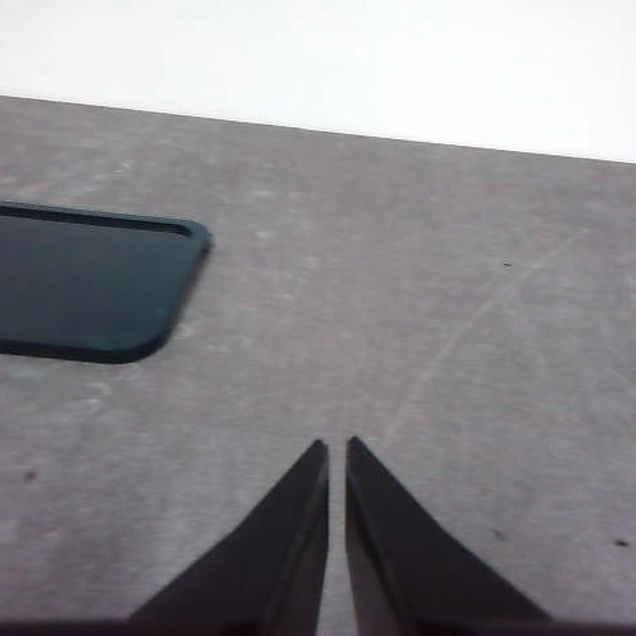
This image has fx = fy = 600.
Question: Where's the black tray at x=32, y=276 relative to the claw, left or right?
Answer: Left.

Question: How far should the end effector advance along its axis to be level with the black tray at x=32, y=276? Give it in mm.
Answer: 246 mm.

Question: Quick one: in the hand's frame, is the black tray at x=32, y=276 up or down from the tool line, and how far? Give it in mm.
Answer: Down 37 mm.

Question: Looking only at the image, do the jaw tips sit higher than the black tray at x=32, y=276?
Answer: No.

